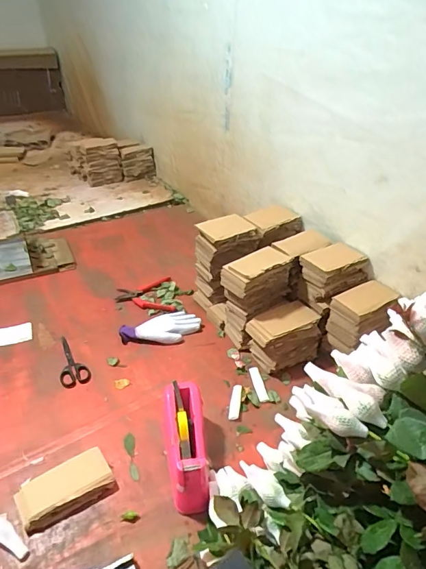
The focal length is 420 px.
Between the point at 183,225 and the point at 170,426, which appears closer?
the point at 170,426

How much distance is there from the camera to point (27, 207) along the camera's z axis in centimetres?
156.0

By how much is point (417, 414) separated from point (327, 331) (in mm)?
498

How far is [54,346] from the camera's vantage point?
40.63 inches

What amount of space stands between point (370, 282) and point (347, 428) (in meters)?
0.548

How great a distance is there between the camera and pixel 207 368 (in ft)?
3.227

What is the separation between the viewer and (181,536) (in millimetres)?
681

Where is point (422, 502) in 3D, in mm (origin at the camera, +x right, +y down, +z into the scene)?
(223, 232, 443)

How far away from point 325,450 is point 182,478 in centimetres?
25.6

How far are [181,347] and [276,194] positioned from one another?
1.776 ft

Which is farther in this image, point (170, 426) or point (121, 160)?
point (121, 160)

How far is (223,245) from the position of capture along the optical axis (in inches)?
40.37

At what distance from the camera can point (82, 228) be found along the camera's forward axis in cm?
147.6

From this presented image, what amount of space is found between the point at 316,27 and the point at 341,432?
3.532 feet

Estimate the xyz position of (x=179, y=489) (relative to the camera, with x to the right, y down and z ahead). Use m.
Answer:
(-0.056, 0.339, 0.691)

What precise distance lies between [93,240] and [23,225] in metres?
0.310

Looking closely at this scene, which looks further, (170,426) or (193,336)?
(193,336)

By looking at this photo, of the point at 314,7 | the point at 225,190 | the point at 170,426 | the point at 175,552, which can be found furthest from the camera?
the point at 225,190

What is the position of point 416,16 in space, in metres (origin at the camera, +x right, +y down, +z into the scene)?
(0.373, -0.492, 0.764)

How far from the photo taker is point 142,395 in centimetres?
90.5

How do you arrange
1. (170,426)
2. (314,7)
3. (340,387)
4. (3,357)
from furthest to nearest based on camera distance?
(314,7) → (3,357) → (170,426) → (340,387)

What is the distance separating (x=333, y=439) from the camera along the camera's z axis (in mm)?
543

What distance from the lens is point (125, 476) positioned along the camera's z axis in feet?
2.485
